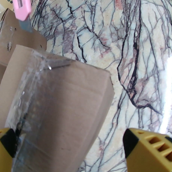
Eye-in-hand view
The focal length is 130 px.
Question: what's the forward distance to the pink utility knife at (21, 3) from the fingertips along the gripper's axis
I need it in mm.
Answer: About 88 mm.

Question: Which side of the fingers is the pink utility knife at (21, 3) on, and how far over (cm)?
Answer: Around 4.8 cm left.

